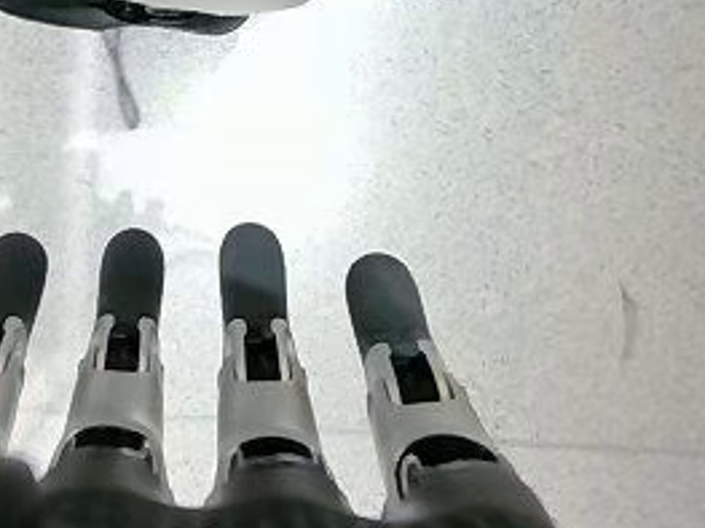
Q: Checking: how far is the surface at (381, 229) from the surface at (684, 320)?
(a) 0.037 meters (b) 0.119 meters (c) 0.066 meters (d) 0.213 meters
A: d
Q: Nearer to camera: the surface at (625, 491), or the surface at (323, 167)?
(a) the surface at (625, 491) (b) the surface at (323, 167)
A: b
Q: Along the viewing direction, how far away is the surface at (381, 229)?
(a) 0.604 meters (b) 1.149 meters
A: a
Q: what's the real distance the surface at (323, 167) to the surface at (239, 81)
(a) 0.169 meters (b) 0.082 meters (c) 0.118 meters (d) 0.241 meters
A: b
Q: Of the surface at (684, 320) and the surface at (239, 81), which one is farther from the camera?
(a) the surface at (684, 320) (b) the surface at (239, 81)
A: a
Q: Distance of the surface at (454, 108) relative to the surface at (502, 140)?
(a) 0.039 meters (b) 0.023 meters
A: a
